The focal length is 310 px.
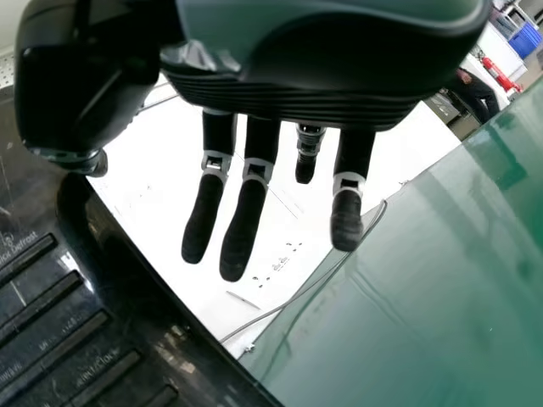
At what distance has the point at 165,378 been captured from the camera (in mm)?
72

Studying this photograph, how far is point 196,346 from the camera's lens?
0.080 meters

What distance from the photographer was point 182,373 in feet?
0.244

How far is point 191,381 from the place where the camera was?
7.4 cm

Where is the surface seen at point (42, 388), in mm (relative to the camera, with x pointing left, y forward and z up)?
(66, 56, -57)

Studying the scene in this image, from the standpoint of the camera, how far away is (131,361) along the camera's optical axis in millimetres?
72

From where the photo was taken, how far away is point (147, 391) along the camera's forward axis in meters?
0.068

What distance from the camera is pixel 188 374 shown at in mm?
75

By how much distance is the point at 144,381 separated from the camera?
0.229 ft

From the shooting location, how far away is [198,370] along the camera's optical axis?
7.6 centimetres

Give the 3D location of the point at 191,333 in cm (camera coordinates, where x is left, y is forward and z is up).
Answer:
(2.7, 8.2, -4.4)

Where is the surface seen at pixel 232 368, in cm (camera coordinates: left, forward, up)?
(1.5, 8.0, -5.4)
